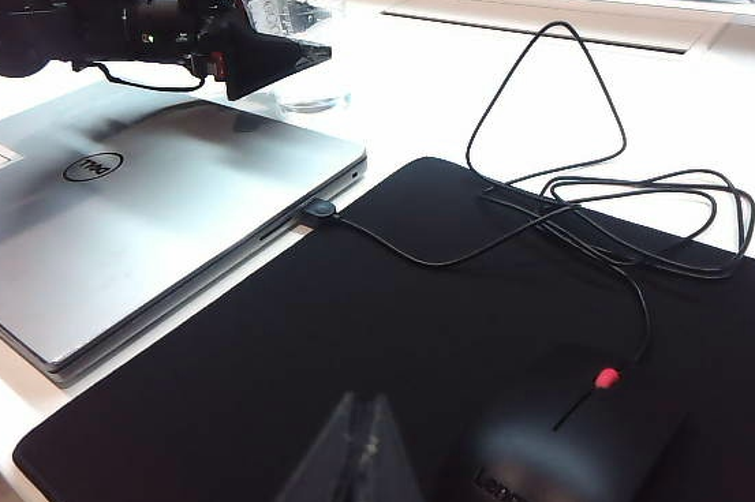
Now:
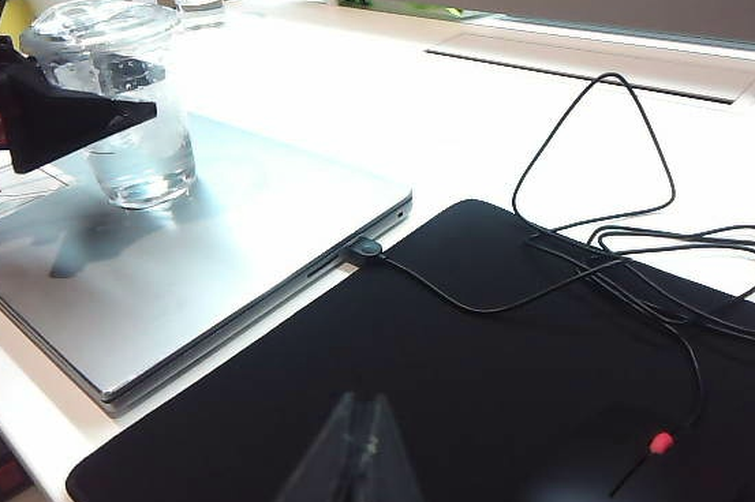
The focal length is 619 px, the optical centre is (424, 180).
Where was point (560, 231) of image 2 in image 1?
[514, 183]
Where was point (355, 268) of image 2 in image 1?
[309, 229]
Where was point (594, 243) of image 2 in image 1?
[547, 193]
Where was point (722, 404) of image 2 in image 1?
[669, 339]
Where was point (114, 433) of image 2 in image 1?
[63, 402]
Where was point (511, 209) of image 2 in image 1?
[466, 164]
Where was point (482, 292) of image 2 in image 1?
[436, 246]
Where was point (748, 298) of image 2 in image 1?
[696, 238]
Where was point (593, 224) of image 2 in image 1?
[546, 175]
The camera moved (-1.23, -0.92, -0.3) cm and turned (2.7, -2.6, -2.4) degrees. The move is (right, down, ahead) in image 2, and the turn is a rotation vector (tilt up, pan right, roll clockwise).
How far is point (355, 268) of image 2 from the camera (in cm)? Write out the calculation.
Match in image 1: (309, 229)
Lens distortion: small
Corrected for the turn = (309, 229) rotated by (-2.7, 2.6, 2.4) degrees = (335, 254)
Disparity in x = 335 - 355 = -20 px
Pixels from centre = 335 - 424 = -89 px
Depth = (focal length · move right - pixels from centre · move ahead) / disparity = (619 · (-1.23) - (-89) · (-0.3)) / (-20) = (-761.37 - 26.7) / (-20) = -788.07 / (-20) = 39.4 cm
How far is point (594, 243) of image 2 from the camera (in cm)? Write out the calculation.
Match in image 1: (547, 193)
Lens distortion: small
Corrected for the turn = (547, 193) rotated by (-2.7, 2.6, 2.4) degrees = (576, 228)
Disparity in x = 576 - 594 = -18 px
Pixels from centre = 576 - 424 = 152 px
Depth = (focal length · move right - pixels from centre · move ahead) / disparity = (619 · (-1.23) - 152 · (-0.3)) / (-18) = (-761.37 - (-45.6)) / (-18) = -715.77 / (-18) = 39.8 cm
